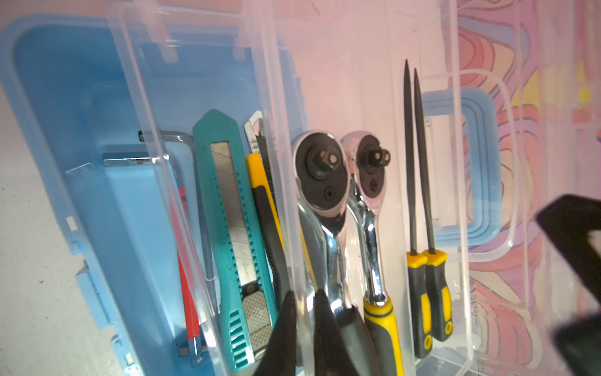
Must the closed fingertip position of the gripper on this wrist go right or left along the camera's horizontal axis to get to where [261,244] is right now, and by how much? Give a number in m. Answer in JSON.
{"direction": "left", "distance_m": 0.024}

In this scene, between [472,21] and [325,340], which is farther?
[472,21]

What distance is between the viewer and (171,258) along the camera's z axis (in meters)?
0.191

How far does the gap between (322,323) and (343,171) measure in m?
0.054

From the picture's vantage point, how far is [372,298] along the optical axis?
11.4 cm

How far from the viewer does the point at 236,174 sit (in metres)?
0.120

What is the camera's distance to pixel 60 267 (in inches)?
6.14

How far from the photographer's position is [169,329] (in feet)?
0.634

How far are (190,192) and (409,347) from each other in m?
0.203

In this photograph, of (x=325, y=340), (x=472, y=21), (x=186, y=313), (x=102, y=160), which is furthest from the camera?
(x=472, y=21)

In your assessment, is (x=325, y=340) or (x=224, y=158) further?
(x=224, y=158)

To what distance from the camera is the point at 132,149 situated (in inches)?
6.76

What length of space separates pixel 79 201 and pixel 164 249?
0.088 m

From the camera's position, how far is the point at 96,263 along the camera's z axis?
0.112m

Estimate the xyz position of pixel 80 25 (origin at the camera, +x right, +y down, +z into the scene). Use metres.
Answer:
(-0.109, -0.073, 0.103)

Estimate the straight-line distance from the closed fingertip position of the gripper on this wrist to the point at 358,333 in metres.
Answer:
0.034

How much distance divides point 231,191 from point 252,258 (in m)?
0.039

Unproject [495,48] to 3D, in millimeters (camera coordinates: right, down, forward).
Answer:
(371, -244, 402)

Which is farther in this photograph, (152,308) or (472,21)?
(472,21)

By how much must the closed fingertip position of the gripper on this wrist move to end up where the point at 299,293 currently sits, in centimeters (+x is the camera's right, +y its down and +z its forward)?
(0.0, -0.5, 0.1)

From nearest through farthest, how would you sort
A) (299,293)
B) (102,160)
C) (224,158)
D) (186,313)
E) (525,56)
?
(299,293), (224,158), (102,160), (186,313), (525,56)

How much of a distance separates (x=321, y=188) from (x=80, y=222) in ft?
0.411

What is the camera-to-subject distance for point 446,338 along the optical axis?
5.37 inches

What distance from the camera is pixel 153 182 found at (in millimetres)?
181

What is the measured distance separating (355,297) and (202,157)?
109mm

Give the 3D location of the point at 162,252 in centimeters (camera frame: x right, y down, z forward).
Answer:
(-12.5, 5.6, 18.8)

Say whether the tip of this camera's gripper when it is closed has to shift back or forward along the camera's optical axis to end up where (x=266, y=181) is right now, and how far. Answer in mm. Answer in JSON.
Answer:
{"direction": "forward", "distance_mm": 33}
